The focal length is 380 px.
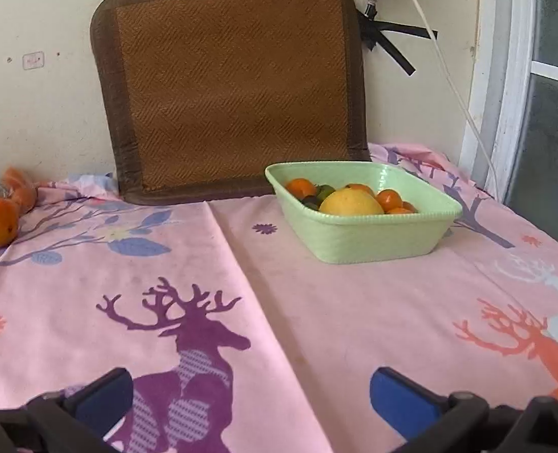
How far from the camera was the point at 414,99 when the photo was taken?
63.6 cm

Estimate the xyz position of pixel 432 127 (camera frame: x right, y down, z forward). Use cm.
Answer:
(29.3, -19.7, 67.3)

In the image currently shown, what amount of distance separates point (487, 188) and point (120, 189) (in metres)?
0.656

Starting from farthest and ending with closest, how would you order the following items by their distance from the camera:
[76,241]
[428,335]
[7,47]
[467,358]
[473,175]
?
1. [473,175]
2. [7,47]
3. [76,241]
4. [428,335]
5. [467,358]

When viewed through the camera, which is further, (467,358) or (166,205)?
(166,205)

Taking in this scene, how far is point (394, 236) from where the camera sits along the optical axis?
12.99 inches

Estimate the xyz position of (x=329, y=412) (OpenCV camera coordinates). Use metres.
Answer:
(0.030, 0.105, 0.196)

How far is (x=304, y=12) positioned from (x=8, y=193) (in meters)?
0.496

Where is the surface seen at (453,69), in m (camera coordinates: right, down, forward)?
(0.333, -0.311, 0.631)

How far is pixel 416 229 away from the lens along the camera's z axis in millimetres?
333

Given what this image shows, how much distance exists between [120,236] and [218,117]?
0.798 feet

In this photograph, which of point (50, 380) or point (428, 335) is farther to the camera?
point (428, 335)

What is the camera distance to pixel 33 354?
21.3cm

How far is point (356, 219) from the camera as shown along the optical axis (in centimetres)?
30.2

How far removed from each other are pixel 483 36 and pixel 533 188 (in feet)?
1.000

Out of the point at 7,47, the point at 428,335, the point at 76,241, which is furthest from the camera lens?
the point at 7,47

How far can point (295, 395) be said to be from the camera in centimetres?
19.9

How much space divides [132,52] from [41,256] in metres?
0.305

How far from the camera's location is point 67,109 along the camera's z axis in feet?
1.554

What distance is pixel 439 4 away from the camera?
1.851ft

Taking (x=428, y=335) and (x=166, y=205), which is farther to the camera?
(x=166, y=205)

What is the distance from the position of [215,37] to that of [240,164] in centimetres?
19.7

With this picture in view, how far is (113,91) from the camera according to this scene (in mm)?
479
